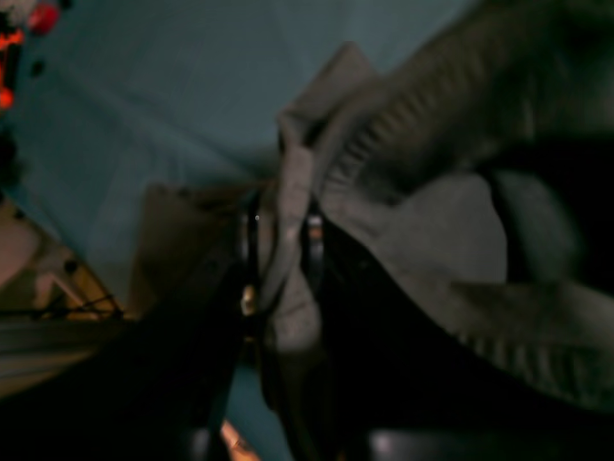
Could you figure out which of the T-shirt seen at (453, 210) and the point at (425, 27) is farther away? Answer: The farther one is the point at (425, 27).
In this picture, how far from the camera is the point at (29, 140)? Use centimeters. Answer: 44.0 cm.
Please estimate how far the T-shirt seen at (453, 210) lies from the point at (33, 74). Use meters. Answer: Somewhere around 0.576 m.
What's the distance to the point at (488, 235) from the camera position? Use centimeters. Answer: The camera is 20.4 cm from the point at (488, 235).
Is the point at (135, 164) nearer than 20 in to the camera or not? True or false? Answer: True.
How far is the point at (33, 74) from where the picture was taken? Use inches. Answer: Looks like 18.5 in.
